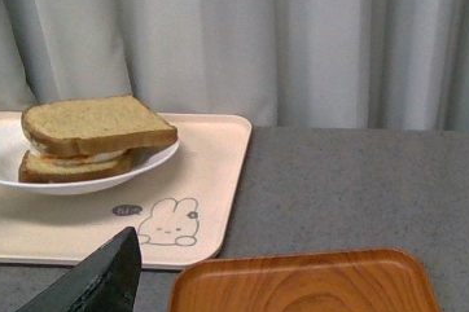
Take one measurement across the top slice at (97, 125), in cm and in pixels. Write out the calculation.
True size ~ 14.2 cm
Edges: (23, 133), (164, 118)
Size in the image = sqrt((164 - 23)**2 + (133 - 118)**2) = 142 px
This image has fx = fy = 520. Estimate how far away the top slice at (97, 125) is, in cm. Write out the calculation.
Distance = focal length * true size / size in the image = 520 * 14.2 / 142 = 52.0 cm
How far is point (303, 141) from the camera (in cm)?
67.0
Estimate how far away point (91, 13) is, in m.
0.615
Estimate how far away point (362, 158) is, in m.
0.637
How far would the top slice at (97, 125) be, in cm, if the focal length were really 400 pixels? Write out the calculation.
Distance = focal length * true size / size in the image = 400 * 14.2 / 142 = 40.0 cm
